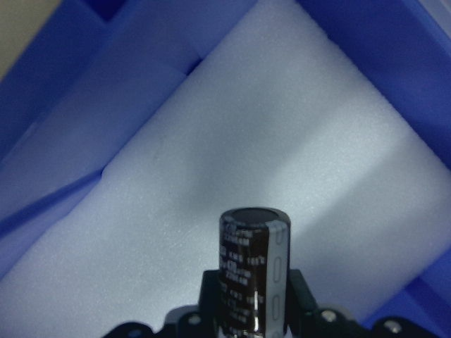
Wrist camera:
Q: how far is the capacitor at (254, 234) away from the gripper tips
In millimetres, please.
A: about 47 millimetres
